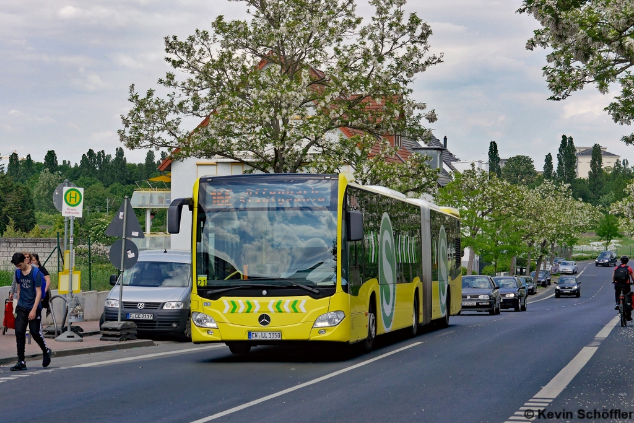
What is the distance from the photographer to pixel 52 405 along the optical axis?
955 cm

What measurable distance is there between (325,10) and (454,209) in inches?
286

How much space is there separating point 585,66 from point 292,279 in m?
6.31

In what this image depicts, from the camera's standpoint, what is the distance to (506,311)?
4078 cm

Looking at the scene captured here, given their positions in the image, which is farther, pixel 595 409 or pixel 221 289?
pixel 221 289

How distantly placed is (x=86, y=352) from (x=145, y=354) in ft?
3.62

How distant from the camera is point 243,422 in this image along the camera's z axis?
829cm

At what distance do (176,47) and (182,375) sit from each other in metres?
17.6

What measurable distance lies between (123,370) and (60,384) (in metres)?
1.78

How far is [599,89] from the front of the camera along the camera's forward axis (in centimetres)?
1566

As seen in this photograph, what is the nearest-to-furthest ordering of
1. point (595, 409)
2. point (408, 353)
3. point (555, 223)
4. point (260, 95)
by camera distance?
point (595, 409)
point (408, 353)
point (260, 95)
point (555, 223)

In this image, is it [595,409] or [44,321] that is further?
[44,321]

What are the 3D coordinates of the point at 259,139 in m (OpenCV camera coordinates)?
(-1.72, -2.18, 27.03)

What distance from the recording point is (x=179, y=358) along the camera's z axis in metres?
15.2

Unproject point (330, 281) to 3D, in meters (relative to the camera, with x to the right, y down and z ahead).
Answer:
(0.21, 1.08, 13.85)

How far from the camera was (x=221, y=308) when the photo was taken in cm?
1401

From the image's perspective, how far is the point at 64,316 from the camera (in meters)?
18.1

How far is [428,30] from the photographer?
88.6 feet

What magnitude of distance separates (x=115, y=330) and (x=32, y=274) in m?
4.96

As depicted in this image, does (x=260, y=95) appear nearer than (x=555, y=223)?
Yes

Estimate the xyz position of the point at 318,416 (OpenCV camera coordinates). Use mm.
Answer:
(15, 1974, 8648)

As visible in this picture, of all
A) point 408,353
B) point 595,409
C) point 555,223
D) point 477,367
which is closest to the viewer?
point 595,409

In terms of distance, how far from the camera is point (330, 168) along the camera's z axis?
2764cm
